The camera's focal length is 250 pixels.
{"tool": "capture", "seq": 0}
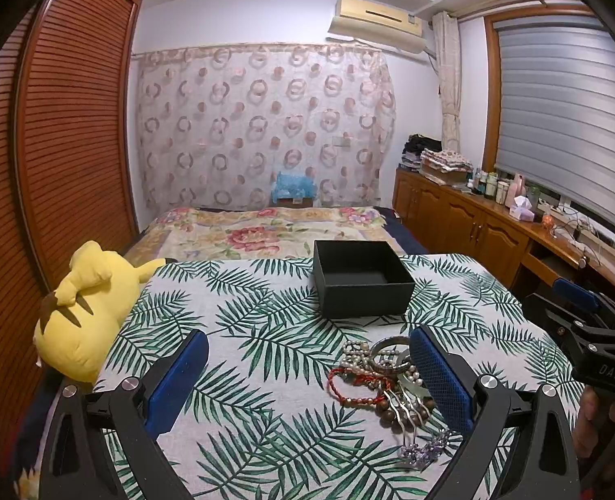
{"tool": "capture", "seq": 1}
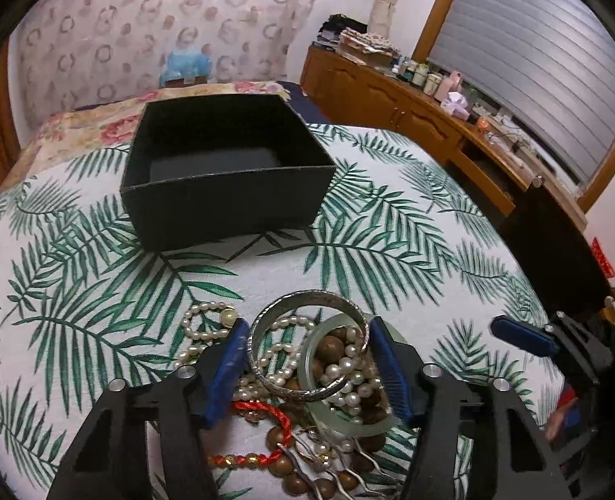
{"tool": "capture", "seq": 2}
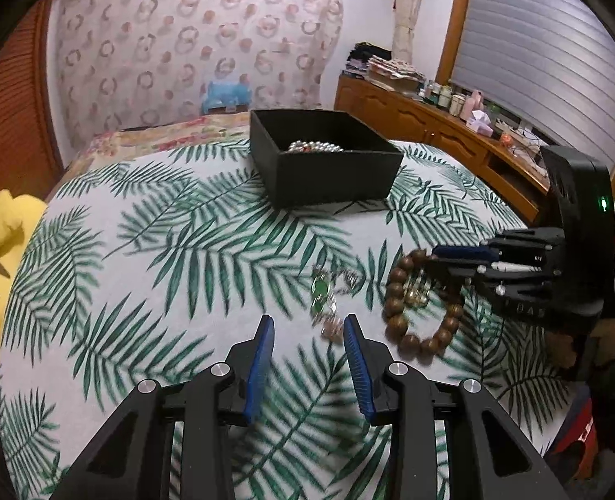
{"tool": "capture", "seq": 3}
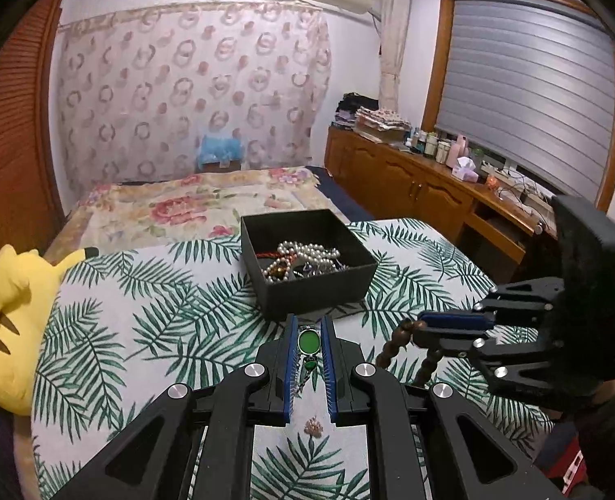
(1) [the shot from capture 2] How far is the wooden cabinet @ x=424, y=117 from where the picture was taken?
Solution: about 1.26 metres
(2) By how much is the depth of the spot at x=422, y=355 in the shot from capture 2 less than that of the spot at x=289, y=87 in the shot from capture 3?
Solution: 1.64 metres
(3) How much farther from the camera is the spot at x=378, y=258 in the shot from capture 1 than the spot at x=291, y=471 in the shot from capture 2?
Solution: 0.10 metres
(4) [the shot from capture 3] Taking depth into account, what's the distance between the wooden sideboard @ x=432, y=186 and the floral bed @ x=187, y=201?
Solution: about 1.33 metres
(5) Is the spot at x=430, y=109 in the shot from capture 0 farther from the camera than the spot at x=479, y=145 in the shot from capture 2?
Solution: yes
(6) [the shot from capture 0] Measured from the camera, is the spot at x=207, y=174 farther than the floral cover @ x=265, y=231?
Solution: yes
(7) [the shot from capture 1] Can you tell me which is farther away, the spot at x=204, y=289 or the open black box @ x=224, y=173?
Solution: the spot at x=204, y=289
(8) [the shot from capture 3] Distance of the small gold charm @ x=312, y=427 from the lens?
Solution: about 0.17 metres
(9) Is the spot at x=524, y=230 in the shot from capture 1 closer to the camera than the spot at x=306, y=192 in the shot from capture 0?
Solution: yes
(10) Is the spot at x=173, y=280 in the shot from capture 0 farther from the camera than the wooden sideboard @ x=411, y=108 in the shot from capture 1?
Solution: no
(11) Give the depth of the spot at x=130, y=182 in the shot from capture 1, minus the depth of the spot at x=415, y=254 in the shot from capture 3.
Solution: -0.29 metres
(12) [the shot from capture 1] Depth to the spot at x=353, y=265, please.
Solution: about 0.18 metres
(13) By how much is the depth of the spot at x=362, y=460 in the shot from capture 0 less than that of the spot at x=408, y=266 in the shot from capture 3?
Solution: 0.21 metres
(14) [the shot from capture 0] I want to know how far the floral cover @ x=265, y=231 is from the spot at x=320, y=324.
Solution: about 1.02 metres
